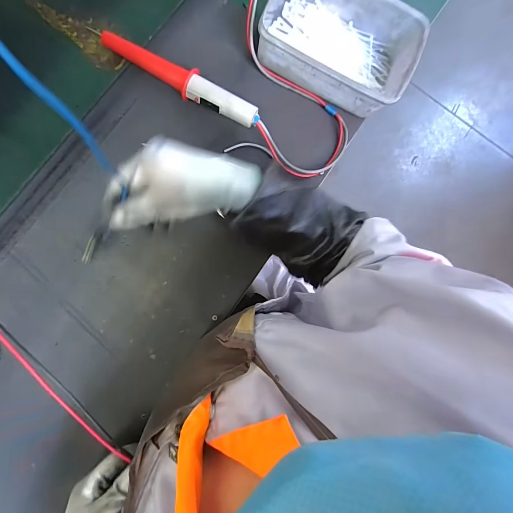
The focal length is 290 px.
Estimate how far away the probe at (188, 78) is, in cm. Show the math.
Edges: (103, 30), (255, 125)
Physical span ≈ 26.4 cm
Span in the image = √((255 − 103)² + (125 − 30)²) = 179 px
Distance from the camera = focal length × physical span ÷ span in the image = 290 × 26.4 ÷ 179 = 42.8 cm
